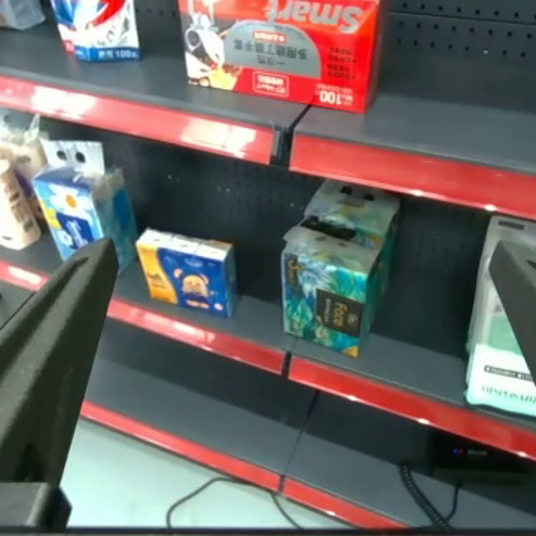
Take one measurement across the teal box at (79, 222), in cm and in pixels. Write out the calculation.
Real size ≈ 15.1 cm
Opposite edges: (50, 230), (131, 208)
Size in the image = √((131 − 50)² + (230 − 208)²) = 84 px
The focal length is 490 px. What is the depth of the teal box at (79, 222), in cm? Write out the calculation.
Depth = focal length × real size ÷ size in the image = 490 × 15.1 ÷ 84 = 88.1 cm
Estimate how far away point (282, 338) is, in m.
0.819
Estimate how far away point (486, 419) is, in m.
0.710
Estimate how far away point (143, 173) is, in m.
1.031
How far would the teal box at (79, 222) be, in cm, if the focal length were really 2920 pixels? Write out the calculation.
Depth = focal length × real size ÷ size in the image = 2920 × 15.1 ÷ 84 = 524.9 cm
